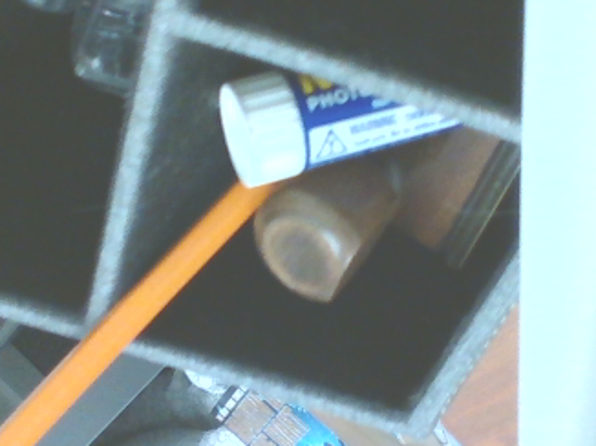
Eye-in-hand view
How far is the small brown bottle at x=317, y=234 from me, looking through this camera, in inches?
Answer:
8.4in
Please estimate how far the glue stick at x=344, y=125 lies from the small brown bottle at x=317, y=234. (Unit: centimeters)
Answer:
2.4cm
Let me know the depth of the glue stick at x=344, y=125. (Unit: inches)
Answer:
8.0in
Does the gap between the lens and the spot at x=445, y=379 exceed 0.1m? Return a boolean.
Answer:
true
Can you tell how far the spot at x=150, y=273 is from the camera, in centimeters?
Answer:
22.8cm
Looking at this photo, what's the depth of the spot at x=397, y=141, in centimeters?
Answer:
21.1cm
